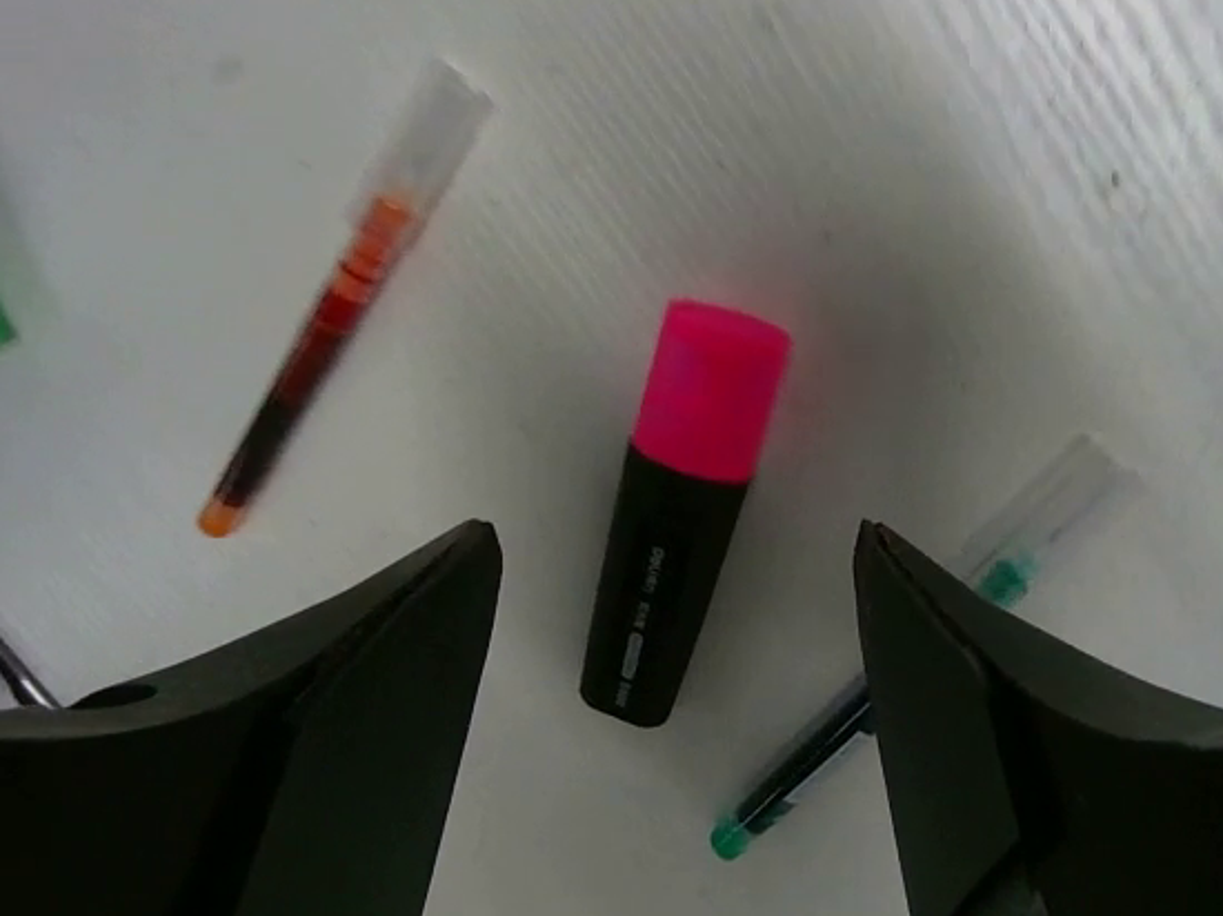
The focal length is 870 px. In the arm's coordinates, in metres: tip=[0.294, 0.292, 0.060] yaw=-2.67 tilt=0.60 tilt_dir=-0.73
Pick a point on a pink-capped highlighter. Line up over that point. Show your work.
Pink-capped highlighter: pixel (679, 541)
Where the gripper would land: (720, 475)
Error right in the picture ~ -0.009 m
Error up in the picture ~ -0.017 m
Picture right, in the arm's axes = (cos(yaw), sin(yaw)) = (cos(-2.67), sin(-2.67)) = (-0.891, -0.454)
Picture up, in the arm's axes = (-sin(yaw), cos(yaw)) = (0.454, -0.891)
Move = error right * picture right + error up * picture up = -0.009 * (-0.891, -0.454) + (-0.017) * (0.454, -0.891) = (0.000, 0.019) m
Goal = tip + move = (0.294, 0.292) + (0.000, 0.019) = (0.294, 0.311) m
Distance to move = sqrt(0.000**2 + 0.019**2) = 0.019 m
Lined up to begin with (within 0.02 m)? 0.019 < 0.02, so yes
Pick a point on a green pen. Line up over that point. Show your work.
Green pen: pixel (828, 743)
Where the gripper would land: (720, 475)
Error right in the picture ~ 0.024 m
Error up in the picture ~ -0.071 m
Picture right, in the arm's axes = (cos(yaw), sin(yaw)) = (cos(-2.67), sin(-2.67)) = (-0.891, -0.454)
Picture up, in the arm's axes = (-sin(yaw), cos(yaw)) = (0.454, -0.891)
Move = error right * picture right + error up * picture up = 0.024 * (-0.891, -0.454) + (-0.071) * (0.454, -0.891) = (-0.054, 0.052) m
Goal = tip + move = (0.294, 0.292) + (-0.054, 0.052) = (0.240, 0.344) m
Distance to move = sqrt((-0.054)**2 + 0.052**2) = 0.075 m
Lined up to begin with (within 0.02 m)? 0.075 >= 0.02, so no
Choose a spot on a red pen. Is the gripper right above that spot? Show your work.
Red pen: pixel (325, 343)
Where the gripper would land: (720, 475)
Error right in the picture ~ -0.097 m
Error up in the picture ~ 0.019 m
Picture right, in the arm's axes = (cos(yaw), sin(yaw)) = (cos(-2.67), sin(-2.67)) = (-0.891, -0.454)
Picture up, in the arm's axes = (-sin(yaw), cos(yaw)) = (0.454, -0.891)
Move = error right * picture right + error up * picture up = -0.097 * (-0.891, -0.454) + 0.019 * (0.454, -0.891) = (0.095, 0.027) m
Goal = tip + move = (0.294, 0.292) + (0.095, 0.027) = (0.389, 0.319) m
Distance to move = sqrt(0.095**2 + 0.027**2) = 0.099 m
Lined up (within 0.02 m)? 0.099 >= 0.02, so no
